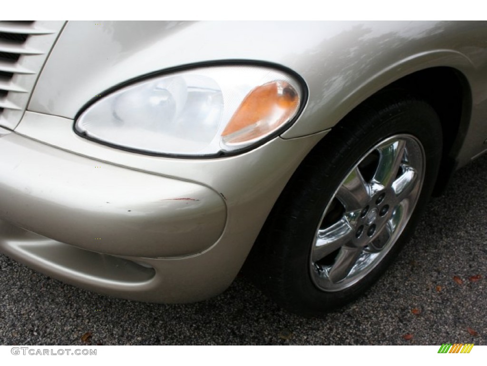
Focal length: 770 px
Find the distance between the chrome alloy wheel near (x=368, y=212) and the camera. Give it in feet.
~6.1 ft.
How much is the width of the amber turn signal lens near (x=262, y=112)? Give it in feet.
~0.3 ft.
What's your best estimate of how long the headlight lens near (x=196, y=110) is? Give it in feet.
~1.5 ft.
